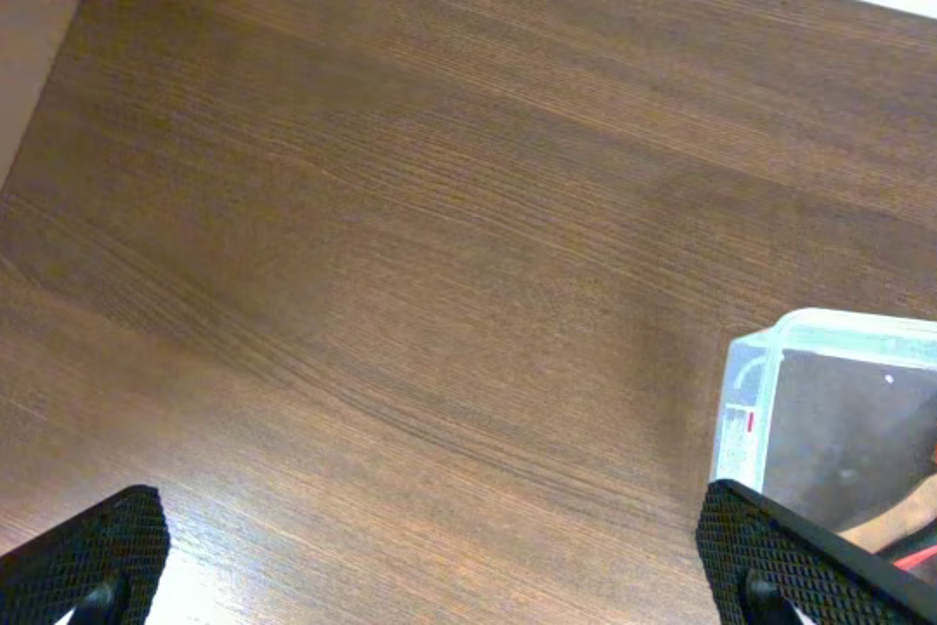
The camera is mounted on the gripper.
Q: How much approach distance remains between the fingertips and the container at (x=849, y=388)? [cm]
A: 25.5 centimetres or so.
Q: Should the end effector go left or right so it's aligned with the container?
A: Right, judging by the image.
